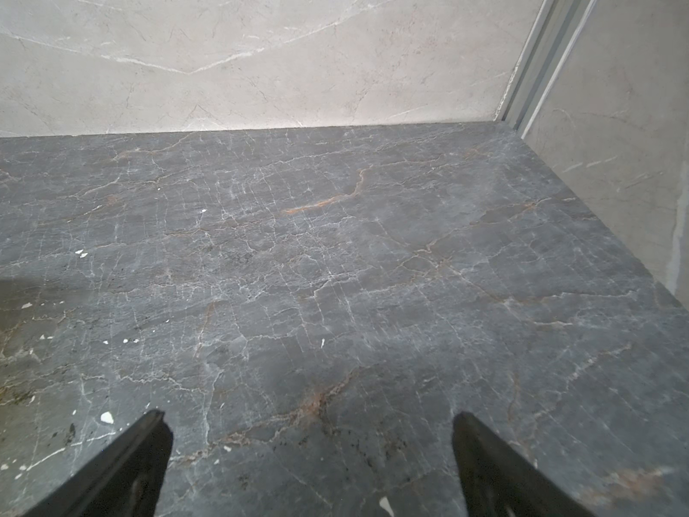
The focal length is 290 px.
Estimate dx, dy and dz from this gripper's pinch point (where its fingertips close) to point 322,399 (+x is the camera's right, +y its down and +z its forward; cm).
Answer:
(-0.3, 2.9, 7.8)

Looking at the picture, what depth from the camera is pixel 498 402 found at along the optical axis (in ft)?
0.589

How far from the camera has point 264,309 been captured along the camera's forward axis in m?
0.208

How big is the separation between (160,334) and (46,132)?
0.404m

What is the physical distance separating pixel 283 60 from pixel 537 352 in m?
0.393

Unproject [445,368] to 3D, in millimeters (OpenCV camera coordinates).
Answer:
(62, 65, 190)

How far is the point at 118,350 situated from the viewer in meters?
0.181

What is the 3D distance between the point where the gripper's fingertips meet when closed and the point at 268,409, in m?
0.087

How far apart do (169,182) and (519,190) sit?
0.367 metres

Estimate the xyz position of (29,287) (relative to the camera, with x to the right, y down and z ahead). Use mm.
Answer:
(-251, 22, 206)

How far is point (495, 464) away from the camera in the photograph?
79 millimetres

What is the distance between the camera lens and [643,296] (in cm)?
23.6

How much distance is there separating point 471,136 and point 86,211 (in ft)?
1.442

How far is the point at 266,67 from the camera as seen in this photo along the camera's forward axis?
0.365 meters

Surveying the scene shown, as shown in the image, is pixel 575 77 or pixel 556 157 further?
pixel 556 157

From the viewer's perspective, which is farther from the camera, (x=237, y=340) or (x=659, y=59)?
(x=659, y=59)

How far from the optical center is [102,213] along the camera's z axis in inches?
10.27

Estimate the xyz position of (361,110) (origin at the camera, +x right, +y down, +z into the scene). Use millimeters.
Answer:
(22, -198, 415)

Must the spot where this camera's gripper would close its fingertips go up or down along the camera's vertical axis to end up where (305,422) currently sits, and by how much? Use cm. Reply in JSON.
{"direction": "down", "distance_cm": 3.8}

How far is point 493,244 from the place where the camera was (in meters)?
0.262

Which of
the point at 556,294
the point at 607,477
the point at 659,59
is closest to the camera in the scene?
the point at 607,477

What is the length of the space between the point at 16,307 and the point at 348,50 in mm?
415

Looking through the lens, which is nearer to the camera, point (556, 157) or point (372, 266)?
point (372, 266)

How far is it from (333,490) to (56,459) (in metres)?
0.150

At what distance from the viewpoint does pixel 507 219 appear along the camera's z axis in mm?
283

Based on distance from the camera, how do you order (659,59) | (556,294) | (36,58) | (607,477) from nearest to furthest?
(607,477), (556,294), (659,59), (36,58)

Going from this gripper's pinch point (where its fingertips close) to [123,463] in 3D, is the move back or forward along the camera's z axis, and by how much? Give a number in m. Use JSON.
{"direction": "back", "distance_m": 0.030}
